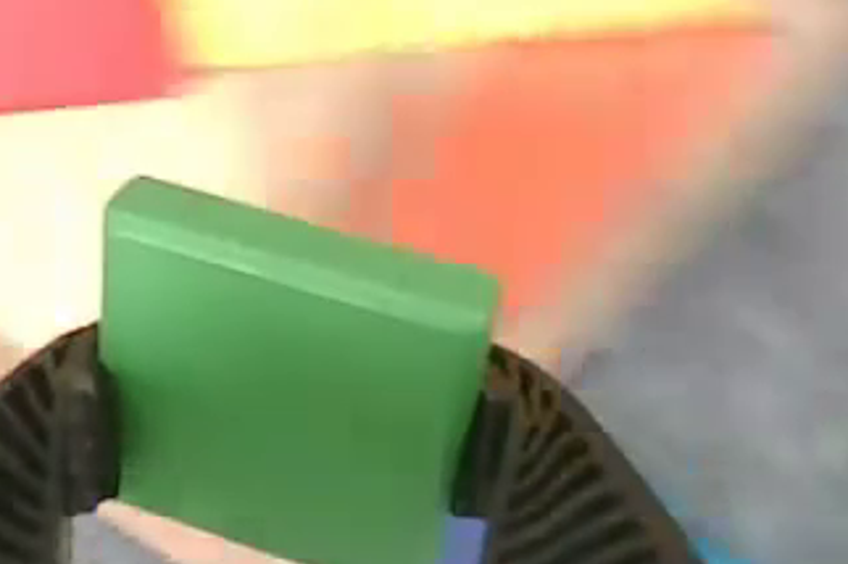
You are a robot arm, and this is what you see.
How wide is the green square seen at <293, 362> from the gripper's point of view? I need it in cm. 3.4 centimeters
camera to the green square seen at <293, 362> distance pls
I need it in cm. 10.8 centimeters
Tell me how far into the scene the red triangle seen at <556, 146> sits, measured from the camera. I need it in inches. 6.2 inches
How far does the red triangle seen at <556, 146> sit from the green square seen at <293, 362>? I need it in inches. 2.5 inches
